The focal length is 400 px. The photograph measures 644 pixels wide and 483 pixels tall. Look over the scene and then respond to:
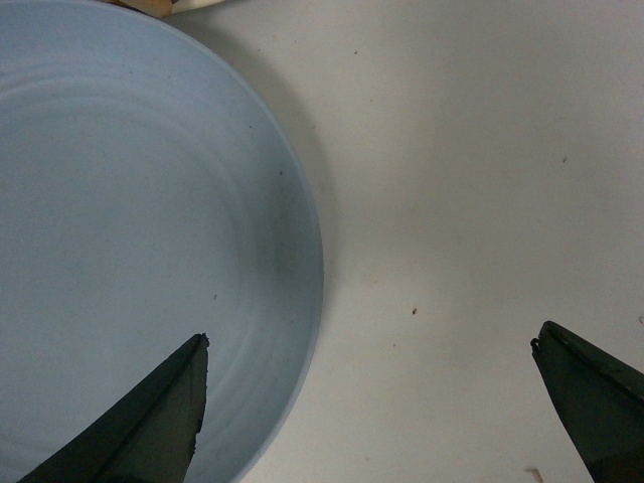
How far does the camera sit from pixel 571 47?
7.58 inches

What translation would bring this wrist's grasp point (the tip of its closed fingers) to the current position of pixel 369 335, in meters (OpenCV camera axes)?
(0.014, 0.019, 0.084)

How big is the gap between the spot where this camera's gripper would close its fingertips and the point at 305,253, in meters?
0.07

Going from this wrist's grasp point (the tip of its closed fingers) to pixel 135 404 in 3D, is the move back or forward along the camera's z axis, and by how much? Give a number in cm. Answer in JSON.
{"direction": "back", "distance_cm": 2.4}

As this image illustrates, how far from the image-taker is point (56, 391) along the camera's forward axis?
0.18 metres

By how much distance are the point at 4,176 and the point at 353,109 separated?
0.544 ft

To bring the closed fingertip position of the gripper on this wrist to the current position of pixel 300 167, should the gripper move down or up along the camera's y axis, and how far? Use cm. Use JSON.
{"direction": "up", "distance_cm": 5.5}

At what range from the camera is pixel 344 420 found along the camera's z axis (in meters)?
0.18

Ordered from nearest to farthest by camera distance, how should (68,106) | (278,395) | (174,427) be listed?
(174,427) → (278,395) → (68,106)

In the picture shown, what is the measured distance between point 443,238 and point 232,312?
0.10 metres

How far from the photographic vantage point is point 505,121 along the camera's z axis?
0.19 m

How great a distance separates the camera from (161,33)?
16.3cm

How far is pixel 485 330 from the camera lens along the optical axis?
18.5 centimetres

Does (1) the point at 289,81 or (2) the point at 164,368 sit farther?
(1) the point at 289,81

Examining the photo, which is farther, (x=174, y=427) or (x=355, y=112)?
(x=355, y=112)

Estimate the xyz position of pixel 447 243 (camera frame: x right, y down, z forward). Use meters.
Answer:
(0.058, -0.002, 0.187)

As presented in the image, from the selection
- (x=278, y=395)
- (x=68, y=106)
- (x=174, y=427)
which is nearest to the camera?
(x=174, y=427)

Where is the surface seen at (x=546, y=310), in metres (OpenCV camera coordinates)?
(0.104, 0.030, 0.185)

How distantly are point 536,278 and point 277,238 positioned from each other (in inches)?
4.79

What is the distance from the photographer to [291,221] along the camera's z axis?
17.1cm

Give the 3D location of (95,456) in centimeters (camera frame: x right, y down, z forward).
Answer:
(-3.8, 3.5, 6.6)

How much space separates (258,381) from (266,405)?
1.1 centimetres

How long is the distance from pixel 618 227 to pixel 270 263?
0.537ft

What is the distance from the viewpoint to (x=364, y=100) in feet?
0.63

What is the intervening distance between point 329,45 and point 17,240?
0.17 metres

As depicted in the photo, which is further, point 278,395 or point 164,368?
point 278,395

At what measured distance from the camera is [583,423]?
8.5 centimetres
